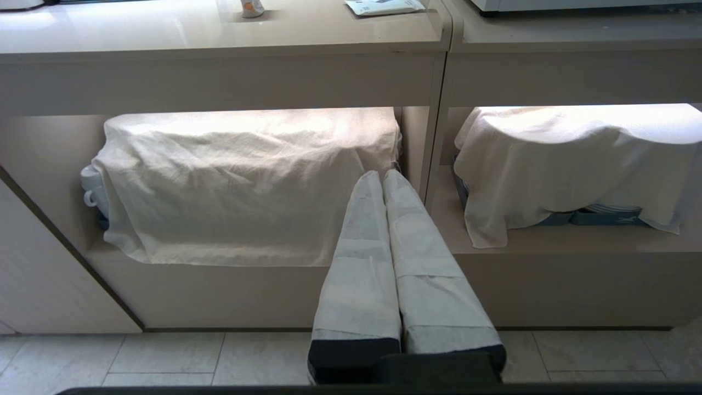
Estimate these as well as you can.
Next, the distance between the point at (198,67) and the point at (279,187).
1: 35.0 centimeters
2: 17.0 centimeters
1
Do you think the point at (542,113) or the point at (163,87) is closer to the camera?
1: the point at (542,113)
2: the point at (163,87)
2
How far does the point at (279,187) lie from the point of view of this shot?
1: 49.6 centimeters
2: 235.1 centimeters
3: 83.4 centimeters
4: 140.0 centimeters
3
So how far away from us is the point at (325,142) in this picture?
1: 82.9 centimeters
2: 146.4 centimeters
1
